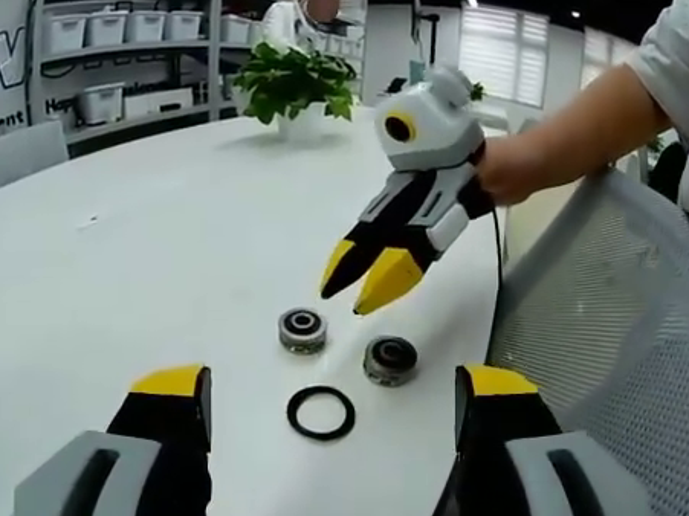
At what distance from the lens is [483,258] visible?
0.41 meters

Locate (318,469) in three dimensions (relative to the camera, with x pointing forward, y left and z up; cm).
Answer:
(17.8, 1.7, -13.9)

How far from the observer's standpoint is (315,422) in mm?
210

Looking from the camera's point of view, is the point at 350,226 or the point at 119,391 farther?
the point at 350,226

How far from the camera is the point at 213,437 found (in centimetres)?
18.7

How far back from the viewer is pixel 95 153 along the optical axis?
0.79 metres

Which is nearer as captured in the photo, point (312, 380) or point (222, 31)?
point (312, 380)

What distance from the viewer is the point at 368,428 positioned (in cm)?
20.8

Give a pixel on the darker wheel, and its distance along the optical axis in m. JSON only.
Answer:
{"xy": [393, 361], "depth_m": 0.242}

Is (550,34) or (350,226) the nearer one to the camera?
(350,226)

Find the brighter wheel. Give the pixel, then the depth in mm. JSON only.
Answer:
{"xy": [301, 332], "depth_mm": 264}

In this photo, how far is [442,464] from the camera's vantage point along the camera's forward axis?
18.1 centimetres

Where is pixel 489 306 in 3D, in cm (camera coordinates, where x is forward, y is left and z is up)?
(32.8, -15.8, -5.6)

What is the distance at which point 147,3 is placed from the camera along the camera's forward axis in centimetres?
163.5

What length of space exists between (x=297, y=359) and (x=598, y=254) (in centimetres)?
28.3

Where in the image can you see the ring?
(292, 412)

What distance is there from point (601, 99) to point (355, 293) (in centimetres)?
33.3

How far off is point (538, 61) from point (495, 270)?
5.63m

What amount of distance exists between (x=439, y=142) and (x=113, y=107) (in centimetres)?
236.3

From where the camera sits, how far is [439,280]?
0.37 metres
